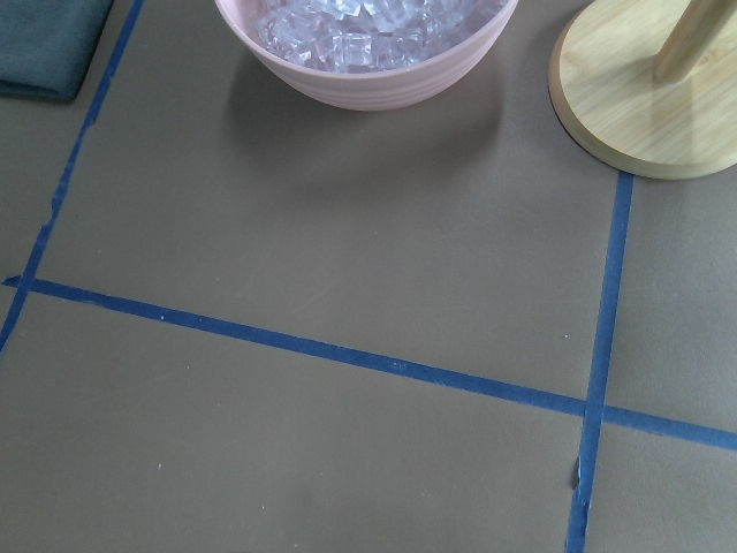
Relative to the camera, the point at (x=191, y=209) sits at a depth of 38.8cm.
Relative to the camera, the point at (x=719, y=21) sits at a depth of 29.9cm.
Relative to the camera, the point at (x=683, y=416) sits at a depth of 31.4cm.
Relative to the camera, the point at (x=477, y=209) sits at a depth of 36.1cm.
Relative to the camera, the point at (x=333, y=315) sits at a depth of 35.5cm.
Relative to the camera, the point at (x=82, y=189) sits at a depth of 40.3cm.
